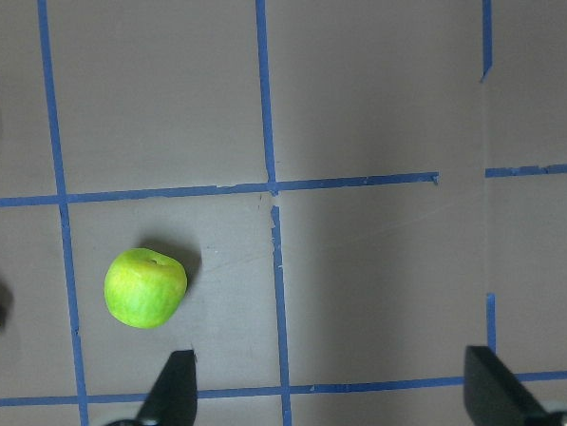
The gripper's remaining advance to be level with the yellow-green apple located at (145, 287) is 267 mm.
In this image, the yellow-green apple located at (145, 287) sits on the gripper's left.
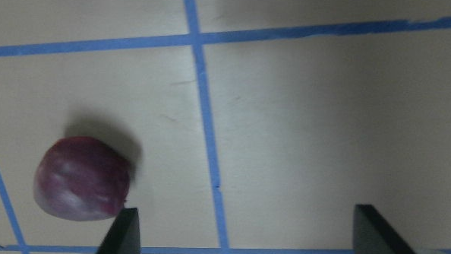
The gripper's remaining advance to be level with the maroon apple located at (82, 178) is 141 mm.
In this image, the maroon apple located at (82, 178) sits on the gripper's left.
